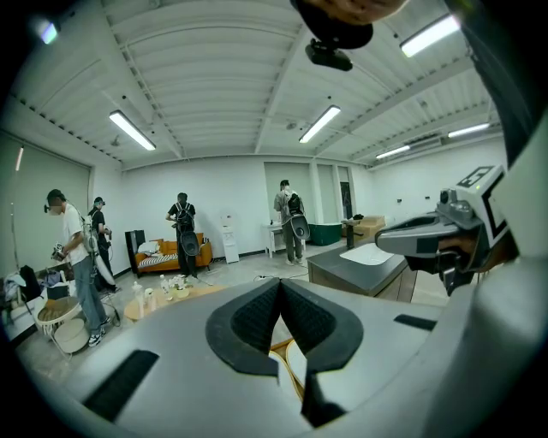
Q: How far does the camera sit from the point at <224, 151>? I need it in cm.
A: 287.9 cm
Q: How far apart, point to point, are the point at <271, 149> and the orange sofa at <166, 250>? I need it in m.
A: 3.680 m
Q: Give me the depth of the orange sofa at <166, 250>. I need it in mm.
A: 2466 mm
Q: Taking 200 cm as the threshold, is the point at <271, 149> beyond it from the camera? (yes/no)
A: yes
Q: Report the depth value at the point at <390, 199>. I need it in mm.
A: 3897 mm
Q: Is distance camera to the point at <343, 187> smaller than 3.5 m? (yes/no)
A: no
